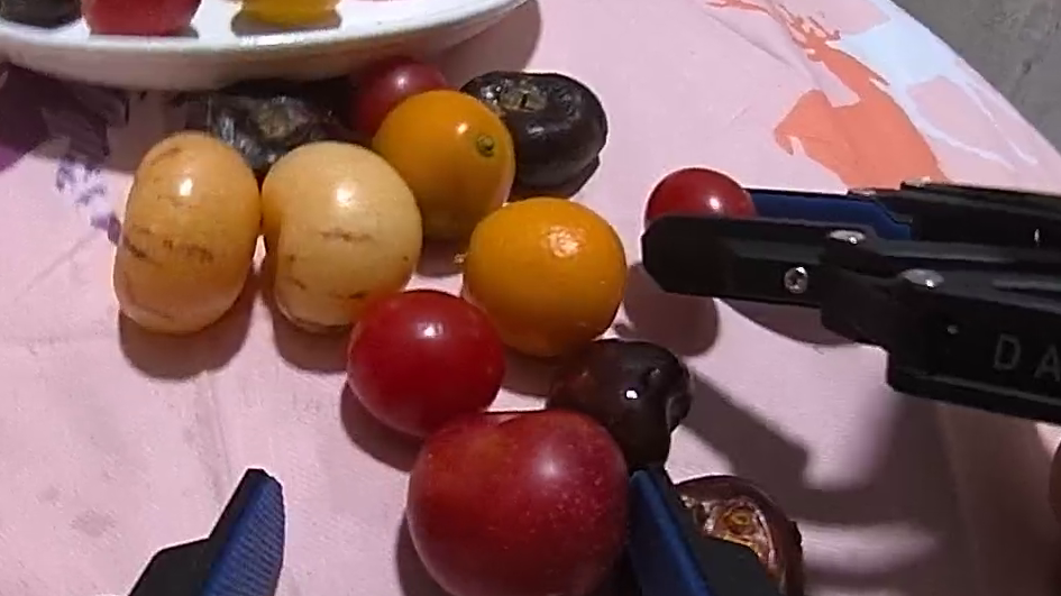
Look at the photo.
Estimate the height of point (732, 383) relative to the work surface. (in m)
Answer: 0.000m
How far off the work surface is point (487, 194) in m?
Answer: 0.021m
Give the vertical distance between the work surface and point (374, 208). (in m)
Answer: 0.031m
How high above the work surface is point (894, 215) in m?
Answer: 0.043m
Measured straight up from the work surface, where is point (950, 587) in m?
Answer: 0.000m
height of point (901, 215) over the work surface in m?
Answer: 0.043m
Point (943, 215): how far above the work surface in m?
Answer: 0.049m
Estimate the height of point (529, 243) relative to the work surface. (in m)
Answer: 0.027m
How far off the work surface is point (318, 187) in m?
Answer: 0.033m
